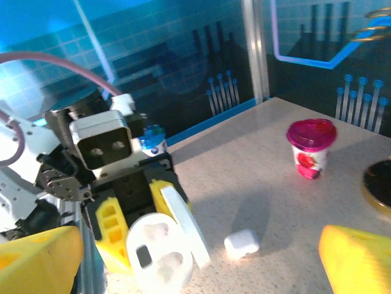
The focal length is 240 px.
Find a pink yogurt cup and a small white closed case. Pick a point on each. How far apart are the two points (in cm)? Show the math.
Pink yogurt cup: at (312, 147), depth ≈ 45.9 cm
Small white closed case: at (242, 243), depth ≈ 41.7 cm
Difference across the image ≈ 22.2 cm
Depth difference = 45.9 - 41.7 = 4.2 cm
Straight-line distance = √(difference across the image² + depth difference²) = √(22.2² + 4.2²) = 22.6 cm
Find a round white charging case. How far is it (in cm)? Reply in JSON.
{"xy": [160, 260], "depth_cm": 16.2}
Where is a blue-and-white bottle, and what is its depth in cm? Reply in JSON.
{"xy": [150, 140], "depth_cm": 64.4}
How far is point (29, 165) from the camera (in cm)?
30.8
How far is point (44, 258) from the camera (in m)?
0.072
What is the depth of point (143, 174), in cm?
23.4
